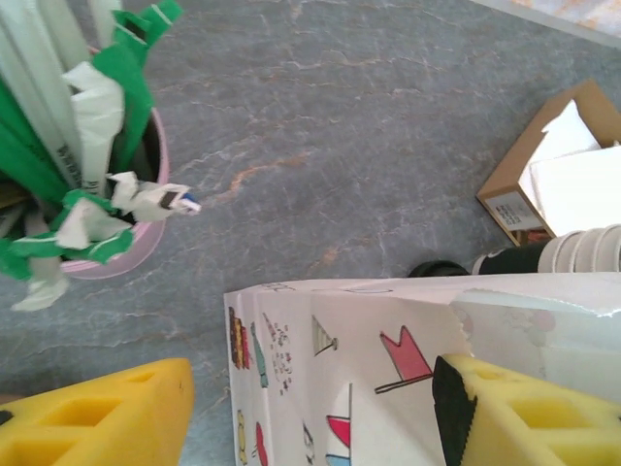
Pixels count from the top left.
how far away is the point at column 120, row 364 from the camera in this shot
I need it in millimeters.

298 millimeters from the camera.

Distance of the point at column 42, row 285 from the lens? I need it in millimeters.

It's roughly 121 millimeters from the lens.

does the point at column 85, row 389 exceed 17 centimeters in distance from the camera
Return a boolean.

false

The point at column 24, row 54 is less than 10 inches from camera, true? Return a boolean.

true

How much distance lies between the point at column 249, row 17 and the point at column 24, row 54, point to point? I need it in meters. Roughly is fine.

The distance is about 0.30 meters.

